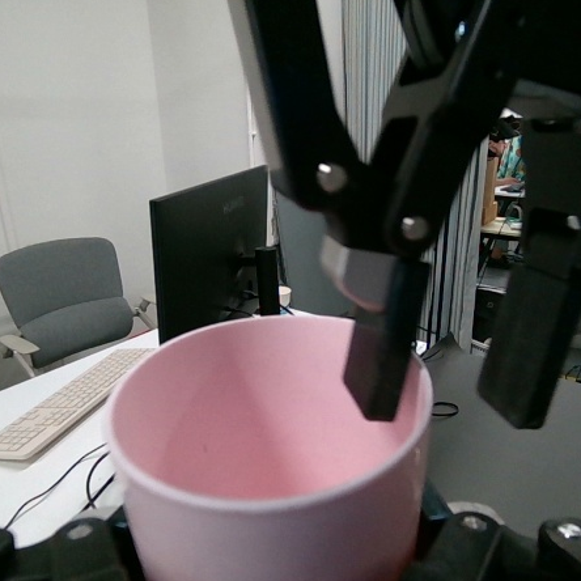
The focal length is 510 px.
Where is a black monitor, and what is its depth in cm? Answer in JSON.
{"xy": [207, 227], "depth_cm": 85.6}
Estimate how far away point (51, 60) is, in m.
2.075
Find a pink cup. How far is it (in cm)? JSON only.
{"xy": [302, 534], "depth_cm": 8.1}
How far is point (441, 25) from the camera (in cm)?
10.6
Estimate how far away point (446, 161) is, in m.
0.106
